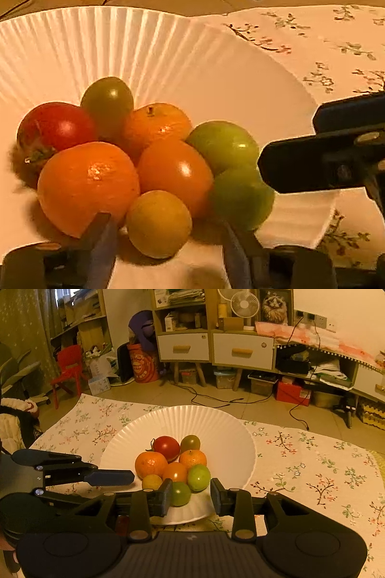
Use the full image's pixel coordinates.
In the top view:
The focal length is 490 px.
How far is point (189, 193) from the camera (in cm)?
20.1
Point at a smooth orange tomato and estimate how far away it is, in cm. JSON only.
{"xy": [178, 174], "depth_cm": 20.4}
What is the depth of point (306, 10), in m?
0.425
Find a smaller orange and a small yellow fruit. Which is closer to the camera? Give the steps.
Smaller orange: at (159, 125), depth ≈ 23.2 cm
Small yellow fruit: at (159, 222), depth ≈ 18.1 cm
Comparison: 18.1 < 23.2
Closer to the camera: small yellow fruit
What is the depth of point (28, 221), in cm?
20.4
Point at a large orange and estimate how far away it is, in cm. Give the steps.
Location: (88, 186)
Edge pixels: (40, 205), (134, 170)
Size in pixels = √((134 − 40)² + (205 − 170)²) = 100 px
Real size ≈ 4.1 cm
Depth = focal length × real size ÷ size in pixels = 490 × 4.1 ÷ 100 = 20.1 cm
